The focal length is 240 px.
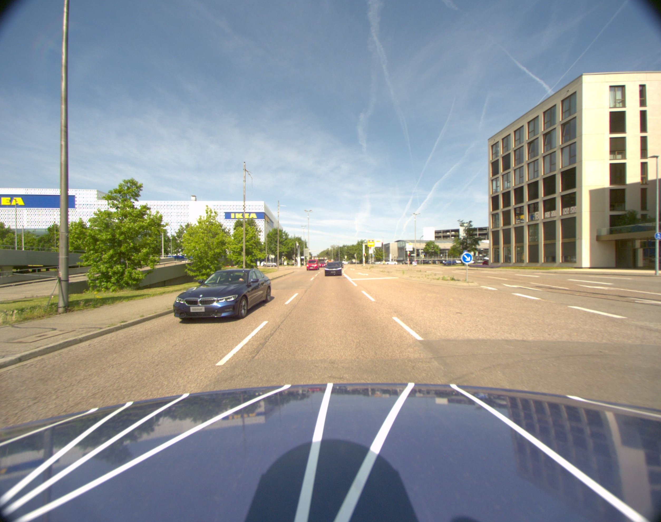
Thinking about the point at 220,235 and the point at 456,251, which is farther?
the point at 456,251

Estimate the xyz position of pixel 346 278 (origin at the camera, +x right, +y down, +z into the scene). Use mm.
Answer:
(1882, 1900, 26452)

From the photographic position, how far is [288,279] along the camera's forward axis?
2367 cm

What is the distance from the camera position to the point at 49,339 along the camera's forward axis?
210 inches

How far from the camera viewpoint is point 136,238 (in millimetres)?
14004

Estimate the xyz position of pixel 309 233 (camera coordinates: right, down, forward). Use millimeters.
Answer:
(-5085, -6819, 60412)

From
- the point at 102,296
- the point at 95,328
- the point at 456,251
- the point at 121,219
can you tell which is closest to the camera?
the point at 95,328

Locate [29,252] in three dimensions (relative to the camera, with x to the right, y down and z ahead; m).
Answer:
(-26.11, -0.68, 20.92)

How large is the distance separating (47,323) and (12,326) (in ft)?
1.91

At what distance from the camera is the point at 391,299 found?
35.7 feet

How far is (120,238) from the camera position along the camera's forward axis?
525 inches

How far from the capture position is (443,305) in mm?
9166

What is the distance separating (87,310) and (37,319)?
143 cm

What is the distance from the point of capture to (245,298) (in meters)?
7.26

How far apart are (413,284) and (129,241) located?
59.2ft

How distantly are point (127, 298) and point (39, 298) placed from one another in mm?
5511

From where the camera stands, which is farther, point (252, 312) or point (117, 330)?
point (252, 312)

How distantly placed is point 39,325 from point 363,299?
412 inches

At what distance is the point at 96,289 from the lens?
1528 cm

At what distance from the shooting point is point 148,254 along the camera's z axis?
47.1 feet

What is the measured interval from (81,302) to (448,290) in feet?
60.7

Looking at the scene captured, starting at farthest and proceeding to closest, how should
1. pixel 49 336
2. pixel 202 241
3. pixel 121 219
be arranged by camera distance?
pixel 202 241 → pixel 121 219 → pixel 49 336

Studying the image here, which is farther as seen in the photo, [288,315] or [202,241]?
[202,241]
